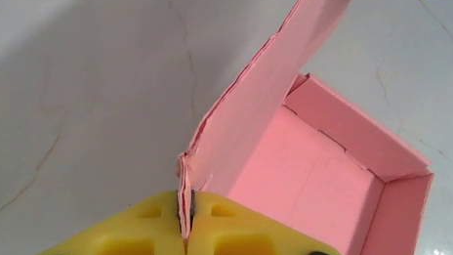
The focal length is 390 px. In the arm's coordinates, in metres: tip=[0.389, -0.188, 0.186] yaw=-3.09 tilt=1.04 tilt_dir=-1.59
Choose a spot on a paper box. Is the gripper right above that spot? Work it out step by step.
Paper box: at (280, 145)
Where the gripper would land: (188, 213)
Offset right in the picture ≈ 0.087 m
Offset up in the picture ≈ 0.088 m
Picture right, in the arm's axes = (cos(yaw), sin(yaw)) = (cos(-3.09), sin(-3.09)) = (-0.999, -0.052)
Picture up, in the arm's axes = (-sin(yaw), cos(yaw)) = (0.052, -0.999)
Move = offset right × picture right + offset up × picture up = 0.087 × (-0.999, -0.052) + 0.088 × (0.052, -0.999) = (-0.082, -0.092) m
New position = tip + move = (0.389, -0.188) + (-0.082, -0.092) = (0.307, -0.280) m
Distance to move = √((-0.082)² + (-0.092)²) = 0.123 m
Lined up (within 0.02 m)? 0.123 ≥ 0.02, so no
